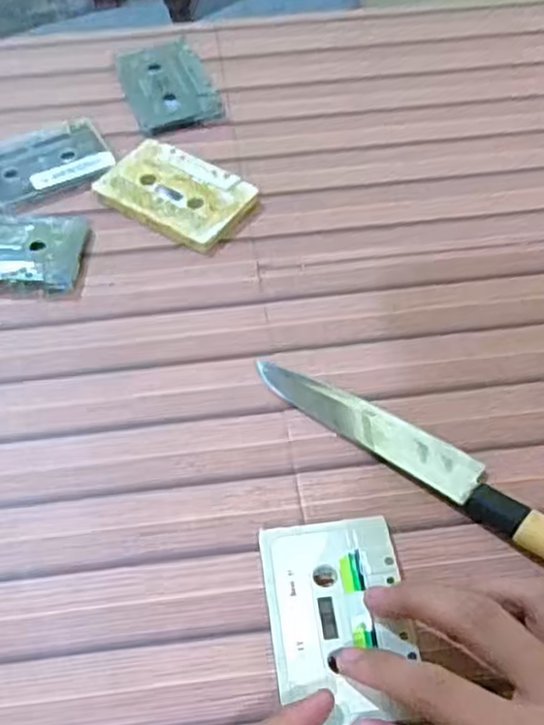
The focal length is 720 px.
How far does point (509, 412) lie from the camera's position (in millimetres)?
403

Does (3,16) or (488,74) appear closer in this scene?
(488,74)

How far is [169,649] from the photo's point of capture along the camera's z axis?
0.313 metres

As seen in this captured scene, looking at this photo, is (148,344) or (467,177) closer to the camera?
(148,344)

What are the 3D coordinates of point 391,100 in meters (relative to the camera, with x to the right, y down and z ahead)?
(0.092, -0.197, 0.613)

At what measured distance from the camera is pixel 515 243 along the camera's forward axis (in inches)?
19.37

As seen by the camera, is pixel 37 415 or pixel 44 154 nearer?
pixel 37 415

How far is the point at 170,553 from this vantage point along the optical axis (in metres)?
0.346

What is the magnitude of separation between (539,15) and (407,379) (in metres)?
0.435

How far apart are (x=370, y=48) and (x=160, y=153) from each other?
8.99 inches

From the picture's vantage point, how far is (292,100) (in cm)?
61.1

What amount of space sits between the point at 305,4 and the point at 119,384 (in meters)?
2.017

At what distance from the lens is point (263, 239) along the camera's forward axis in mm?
501

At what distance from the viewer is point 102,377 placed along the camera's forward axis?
0.420 meters

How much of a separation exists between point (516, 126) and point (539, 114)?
25 millimetres

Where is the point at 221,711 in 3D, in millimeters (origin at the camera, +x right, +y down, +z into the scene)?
(-22, 154, 292)

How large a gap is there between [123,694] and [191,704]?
0.103 feet

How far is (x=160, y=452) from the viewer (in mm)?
387

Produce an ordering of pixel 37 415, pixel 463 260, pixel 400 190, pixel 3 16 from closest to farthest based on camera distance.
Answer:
pixel 37 415 → pixel 463 260 → pixel 400 190 → pixel 3 16

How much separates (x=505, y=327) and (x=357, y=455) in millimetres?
129

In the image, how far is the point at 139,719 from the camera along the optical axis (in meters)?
0.291

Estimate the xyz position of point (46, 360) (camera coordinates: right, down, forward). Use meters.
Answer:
(-0.135, 0.001, 0.432)

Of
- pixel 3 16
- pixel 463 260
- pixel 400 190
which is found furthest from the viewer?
pixel 3 16
